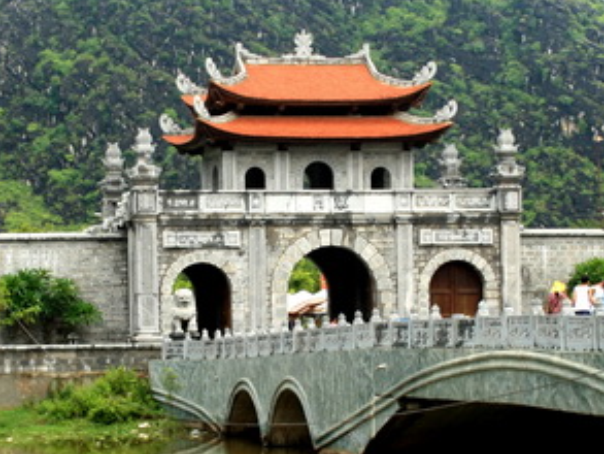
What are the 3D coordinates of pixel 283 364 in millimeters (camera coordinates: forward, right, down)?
(26332, -341, 2514)

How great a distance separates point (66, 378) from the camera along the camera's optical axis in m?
33.0

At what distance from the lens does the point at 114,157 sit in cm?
4235

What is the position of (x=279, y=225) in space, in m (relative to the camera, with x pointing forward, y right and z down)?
(35.57, -0.56, -0.02)

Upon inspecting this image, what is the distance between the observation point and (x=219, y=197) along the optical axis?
3528cm

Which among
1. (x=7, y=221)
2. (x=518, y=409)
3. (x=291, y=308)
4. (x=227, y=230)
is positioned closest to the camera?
(x=518, y=409)

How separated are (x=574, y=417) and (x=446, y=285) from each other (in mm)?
16312

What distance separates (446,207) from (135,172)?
7.80m

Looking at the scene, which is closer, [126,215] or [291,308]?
[126,215]

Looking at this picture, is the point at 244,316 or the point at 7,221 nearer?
the point at 244,316

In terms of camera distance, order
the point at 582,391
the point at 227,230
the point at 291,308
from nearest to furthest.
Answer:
1. the point at 582,391
2. the point at 227,230
3. the point at 291,308

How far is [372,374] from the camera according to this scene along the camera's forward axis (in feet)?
74.4

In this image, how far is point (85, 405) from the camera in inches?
1254

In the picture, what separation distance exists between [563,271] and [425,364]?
1739 centimetres

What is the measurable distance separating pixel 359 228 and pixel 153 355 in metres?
6.15

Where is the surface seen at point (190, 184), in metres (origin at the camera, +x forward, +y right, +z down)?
(78.56, -6.07, -2.30)

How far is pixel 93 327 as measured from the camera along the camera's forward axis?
3647 cm

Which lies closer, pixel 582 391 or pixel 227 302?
pixel 582 391

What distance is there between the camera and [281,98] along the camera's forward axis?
1459 inches

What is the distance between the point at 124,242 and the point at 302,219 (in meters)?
4.72

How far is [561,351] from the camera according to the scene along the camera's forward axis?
17375mm

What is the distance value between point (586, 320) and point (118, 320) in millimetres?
21430

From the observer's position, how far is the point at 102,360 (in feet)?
109
